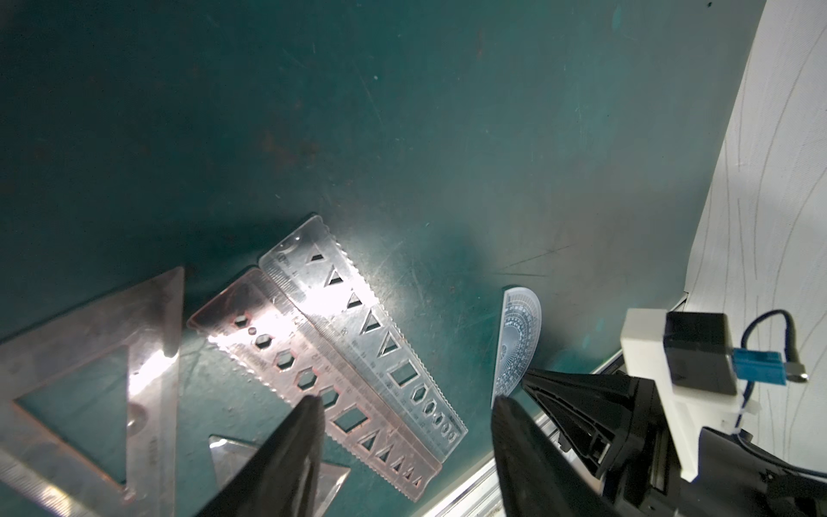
**Question:** Within 2 centimetres, is the end effector aimed at the ruler at pixel column 308, row 264? (Y/N)
**Answer:** N

**Question:** Advance the TCP 10 centimetres along its approach direction: would it remain short of the ruler at pixel column 308, row 264? (Y/N)
**Answer:** N

